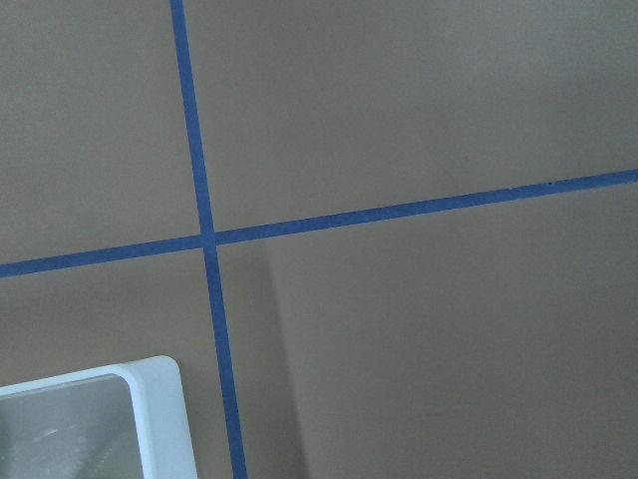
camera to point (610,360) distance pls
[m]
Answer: Roughly 0.342 m.
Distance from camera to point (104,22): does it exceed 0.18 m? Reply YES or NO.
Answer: YES.
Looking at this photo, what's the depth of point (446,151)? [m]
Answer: Roughly 0.355 m.
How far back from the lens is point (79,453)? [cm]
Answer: Roughly 33.1 cm.
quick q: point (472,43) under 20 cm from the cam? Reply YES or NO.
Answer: NO.
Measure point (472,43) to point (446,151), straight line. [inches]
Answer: Roughly 3.5 in.
